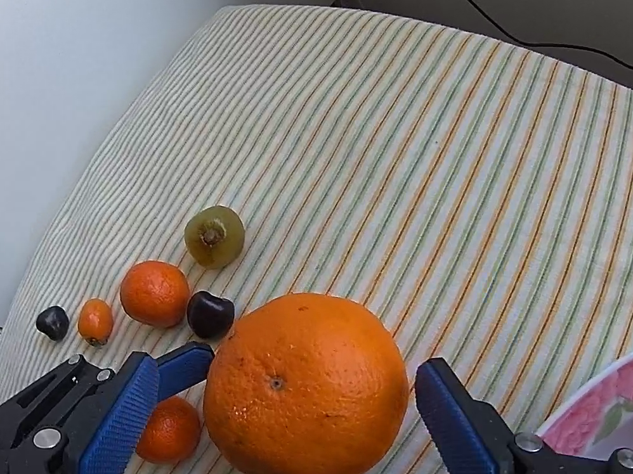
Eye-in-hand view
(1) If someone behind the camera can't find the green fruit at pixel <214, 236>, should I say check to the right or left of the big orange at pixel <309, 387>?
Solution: Left
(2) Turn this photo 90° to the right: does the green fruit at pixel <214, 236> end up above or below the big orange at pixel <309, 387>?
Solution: Above
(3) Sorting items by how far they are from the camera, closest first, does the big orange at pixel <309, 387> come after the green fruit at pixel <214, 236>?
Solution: No
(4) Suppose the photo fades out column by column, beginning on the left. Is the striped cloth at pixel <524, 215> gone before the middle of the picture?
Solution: No
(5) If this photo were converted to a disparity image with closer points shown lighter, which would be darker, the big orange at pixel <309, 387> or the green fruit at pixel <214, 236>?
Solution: The green fruit
